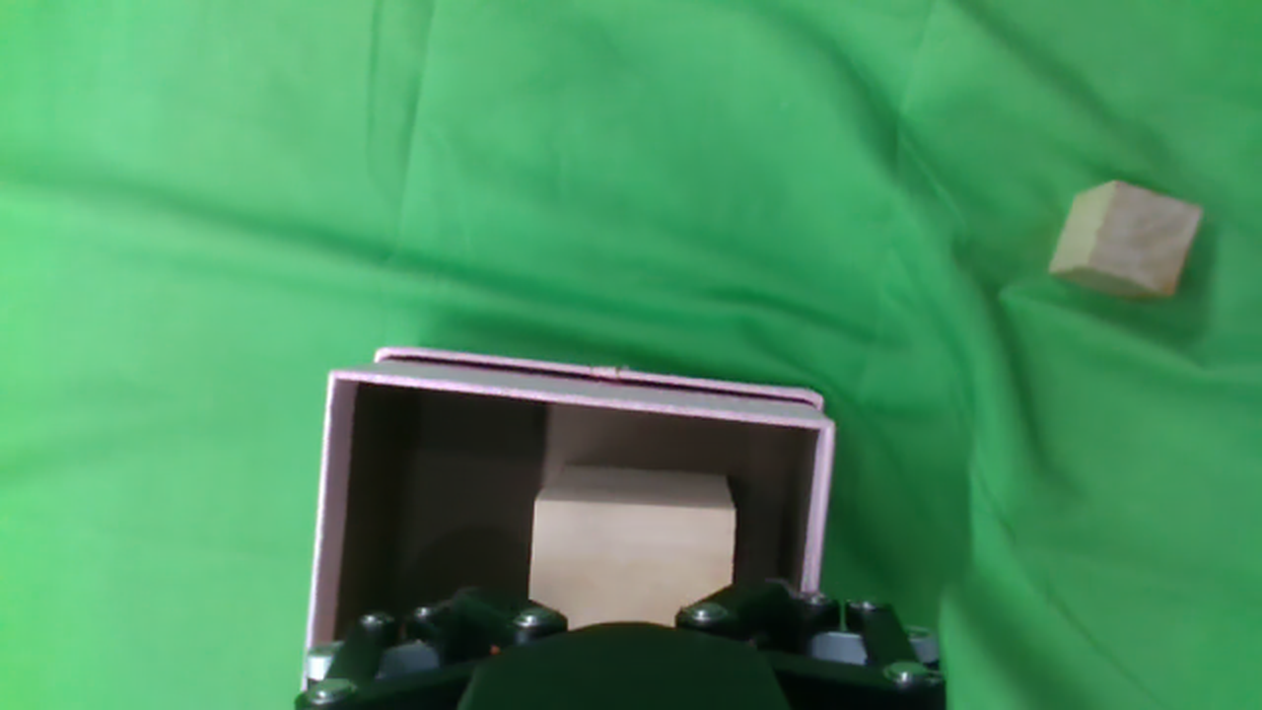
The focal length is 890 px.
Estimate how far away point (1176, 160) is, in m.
0.320
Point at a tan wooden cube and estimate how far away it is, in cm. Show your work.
Pixel: (1128, 233)
Opposite edges: (1109, 292), (1141, 190)
Size in the image = sqrt((1141 - 1109)**2 + (292 - 190)**2) = 107 px
Physical size ~ 3.5 cm
Depth = focal length * physical size / size in the image = 890 * 3.5 / 107 = 29.1 cm
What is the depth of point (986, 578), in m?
0.323
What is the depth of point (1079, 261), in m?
0.302
